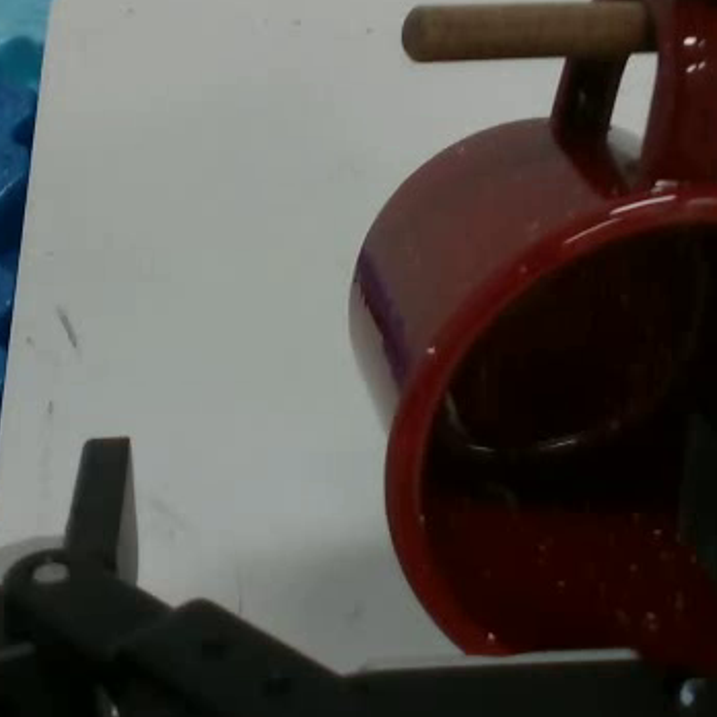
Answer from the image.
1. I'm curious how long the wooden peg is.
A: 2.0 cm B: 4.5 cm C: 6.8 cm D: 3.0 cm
B
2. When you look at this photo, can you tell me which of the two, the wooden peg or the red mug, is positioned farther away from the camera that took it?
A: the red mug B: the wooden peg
A
